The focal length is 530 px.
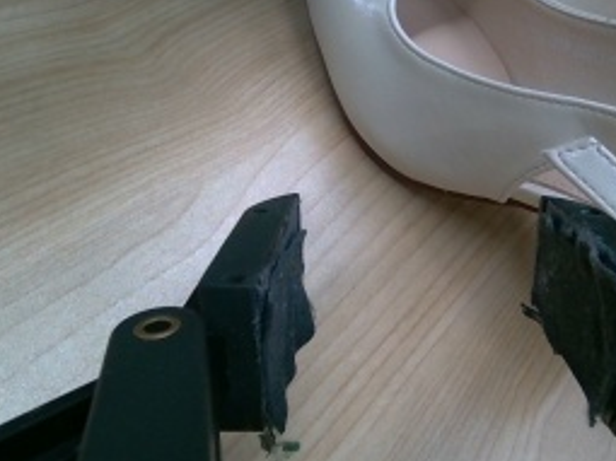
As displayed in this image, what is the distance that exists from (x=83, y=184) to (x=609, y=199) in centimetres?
12.9

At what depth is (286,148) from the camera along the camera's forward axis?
169 mm

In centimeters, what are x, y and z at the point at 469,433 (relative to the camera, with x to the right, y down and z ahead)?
(4.6, 5.8, 14.4)

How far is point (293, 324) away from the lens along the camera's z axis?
98mm

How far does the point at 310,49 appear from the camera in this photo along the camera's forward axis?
0.627 feet

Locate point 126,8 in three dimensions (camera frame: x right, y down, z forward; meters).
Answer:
(-0.058, -0.072, 0.176)

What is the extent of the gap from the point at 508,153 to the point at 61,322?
11.8cm

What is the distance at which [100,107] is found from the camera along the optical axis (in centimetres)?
15.8

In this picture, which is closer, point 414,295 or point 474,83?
point 474,83

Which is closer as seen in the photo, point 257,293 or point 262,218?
point 257,293

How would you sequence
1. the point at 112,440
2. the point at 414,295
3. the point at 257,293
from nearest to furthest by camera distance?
the point at 112,440 → the point at 257,293 → the point at 414,295

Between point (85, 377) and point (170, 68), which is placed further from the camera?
point (170, 68)

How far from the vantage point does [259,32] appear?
0.188 metres

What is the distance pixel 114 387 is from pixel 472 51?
18.5 cm

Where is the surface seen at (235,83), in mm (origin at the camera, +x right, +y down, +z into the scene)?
(-23, -48, 175)

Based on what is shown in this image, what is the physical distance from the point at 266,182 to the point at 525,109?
0.253 feet

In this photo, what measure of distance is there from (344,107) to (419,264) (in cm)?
5.7

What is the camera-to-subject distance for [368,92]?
0.161 m

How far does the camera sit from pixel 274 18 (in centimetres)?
19.3

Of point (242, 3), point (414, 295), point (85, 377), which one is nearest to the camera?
point (85, 377)

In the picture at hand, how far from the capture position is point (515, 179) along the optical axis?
0.134 meters

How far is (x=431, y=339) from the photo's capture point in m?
0.154

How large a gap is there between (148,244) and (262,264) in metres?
0.072
